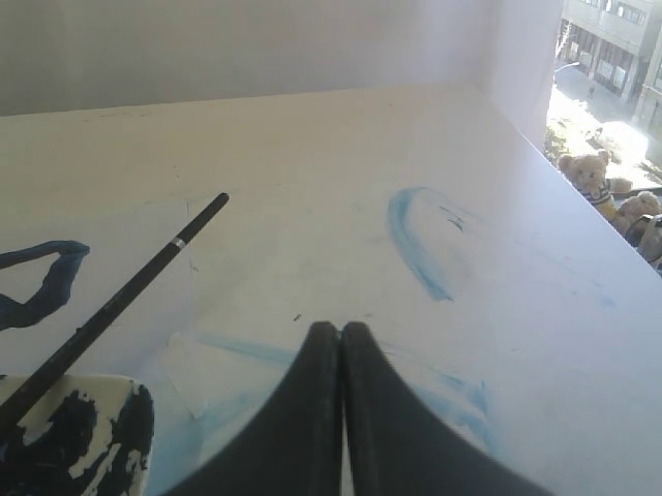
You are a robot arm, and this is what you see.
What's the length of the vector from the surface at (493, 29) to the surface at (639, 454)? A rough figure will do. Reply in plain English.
distance from the surface at (493, 29) to the surface at (639, 454) is roughly 61 centimeters
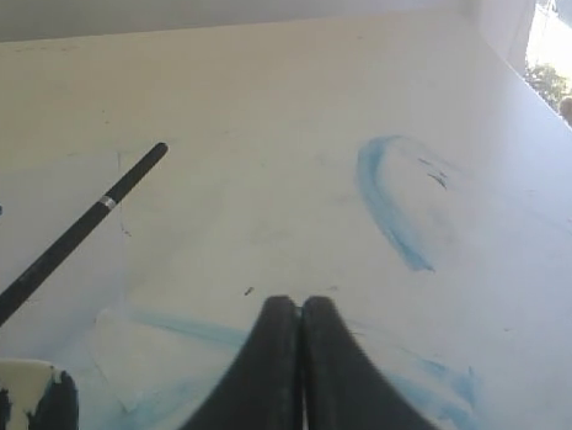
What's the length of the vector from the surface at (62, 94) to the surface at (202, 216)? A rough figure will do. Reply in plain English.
distance from the surface at (62, 94) to the surface at (202, 216) is roughly 25 centimeters
